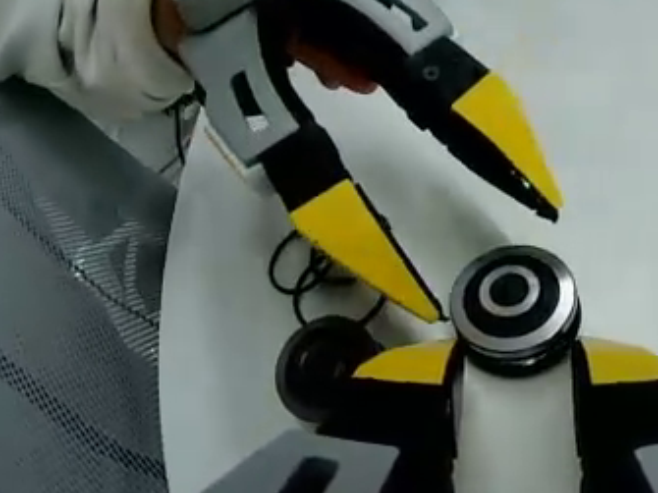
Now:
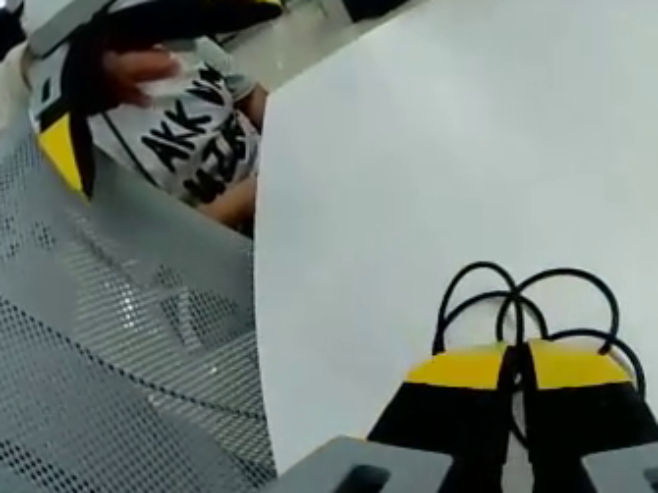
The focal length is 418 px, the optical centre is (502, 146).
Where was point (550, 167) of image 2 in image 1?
[389, 140]
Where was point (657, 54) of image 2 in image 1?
[508, 58]
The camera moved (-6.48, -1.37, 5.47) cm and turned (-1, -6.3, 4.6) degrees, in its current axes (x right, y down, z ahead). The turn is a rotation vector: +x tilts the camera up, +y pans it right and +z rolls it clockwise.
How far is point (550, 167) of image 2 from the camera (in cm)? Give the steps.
Match in image 1: (389, 140)
Lens distortion: small
Without the rotation = (389, 140) rotated by (1, 6.3, -4.6) degrees = (437, 140)
Parallax in x = 437 - 550 = -113 px
Pixels from centre = 437 - 502 = -65 px
Depth = (focal length * move right - pixels from centre * move ahead) / parallax = (418 * (-6.48) - (-65) * 5.47) / (-113) = (-2708.64 - (-355.55)) / (-113) = -2353.09 / (-113) = 20.8 cm
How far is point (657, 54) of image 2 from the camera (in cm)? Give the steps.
Match in image 1: (508, 58)
Lens distortion: too large to triangulate
Depth: about 24.4 cm
